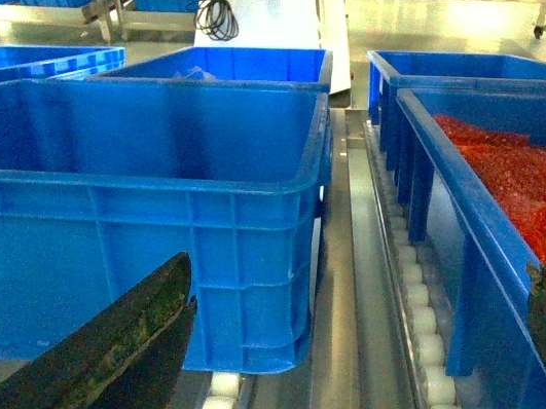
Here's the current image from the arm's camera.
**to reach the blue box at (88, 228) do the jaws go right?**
no

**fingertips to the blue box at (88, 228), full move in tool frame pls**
169 mm left; 101 mm down; 139 mm forward

